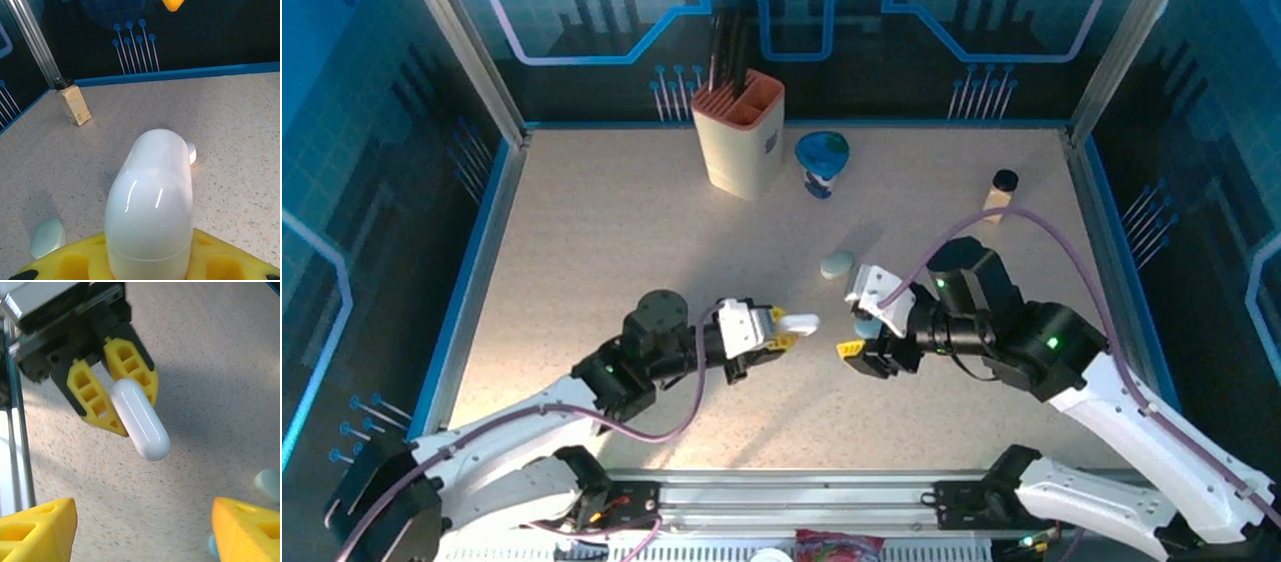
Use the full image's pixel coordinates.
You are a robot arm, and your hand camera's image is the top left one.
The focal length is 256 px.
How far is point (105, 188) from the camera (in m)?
0.412
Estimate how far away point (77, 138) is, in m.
0.549
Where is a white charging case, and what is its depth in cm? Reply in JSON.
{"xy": [150, 211], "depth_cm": 5.5}
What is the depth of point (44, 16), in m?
0.723
